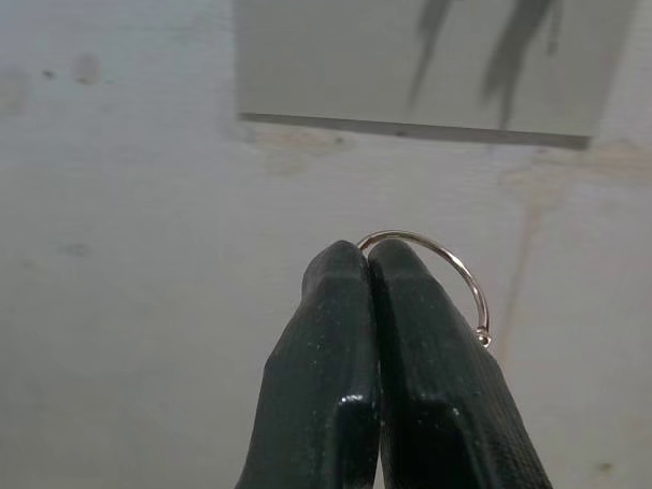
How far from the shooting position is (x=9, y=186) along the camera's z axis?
44.7 centimetres

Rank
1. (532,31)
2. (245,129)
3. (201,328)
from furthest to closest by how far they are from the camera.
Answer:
(201,328) → (245,129) → (532,31)

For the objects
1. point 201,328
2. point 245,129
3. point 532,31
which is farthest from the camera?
point 201,328

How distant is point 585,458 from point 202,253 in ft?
1.562

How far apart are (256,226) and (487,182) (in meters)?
0.216

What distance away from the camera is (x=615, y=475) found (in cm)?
49.6

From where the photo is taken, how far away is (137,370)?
53.0 cm

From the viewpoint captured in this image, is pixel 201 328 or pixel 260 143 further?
pixel 201 328

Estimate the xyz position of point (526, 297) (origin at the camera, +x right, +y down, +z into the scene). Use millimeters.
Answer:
(190, 50, 417)

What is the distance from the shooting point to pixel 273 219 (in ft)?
1.376

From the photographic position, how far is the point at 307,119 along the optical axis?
0.373 meters

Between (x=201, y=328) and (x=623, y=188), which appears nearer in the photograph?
(x=623, y=188)

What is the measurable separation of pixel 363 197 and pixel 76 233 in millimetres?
305

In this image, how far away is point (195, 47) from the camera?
0.362 metres

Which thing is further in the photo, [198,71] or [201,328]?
[201,328]

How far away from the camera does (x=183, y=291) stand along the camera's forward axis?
470 millimetres

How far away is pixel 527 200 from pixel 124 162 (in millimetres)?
373

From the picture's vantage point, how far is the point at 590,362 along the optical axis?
1.438ft

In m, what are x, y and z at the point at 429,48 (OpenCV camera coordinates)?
(0.080, -0.151, 0.333)

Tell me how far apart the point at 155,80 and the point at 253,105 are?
0.297 ft

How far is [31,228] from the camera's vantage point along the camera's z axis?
0.465 m

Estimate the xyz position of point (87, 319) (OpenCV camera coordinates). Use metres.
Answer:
(-0.278, 0.088, 0.508)

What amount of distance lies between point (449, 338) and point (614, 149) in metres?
0.369
